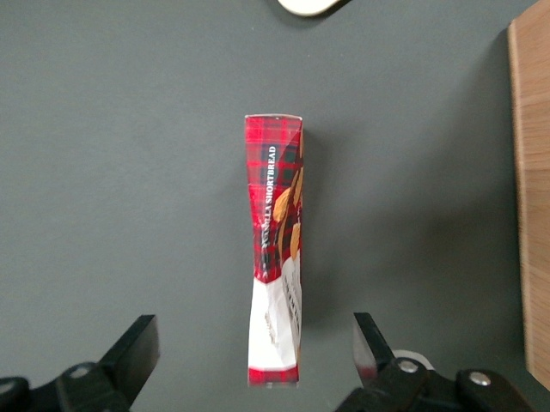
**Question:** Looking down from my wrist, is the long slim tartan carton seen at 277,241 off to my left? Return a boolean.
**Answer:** false

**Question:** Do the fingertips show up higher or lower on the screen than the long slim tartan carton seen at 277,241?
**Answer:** lower

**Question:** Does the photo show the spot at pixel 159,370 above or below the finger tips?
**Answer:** below

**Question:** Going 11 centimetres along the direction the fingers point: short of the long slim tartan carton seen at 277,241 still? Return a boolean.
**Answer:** false

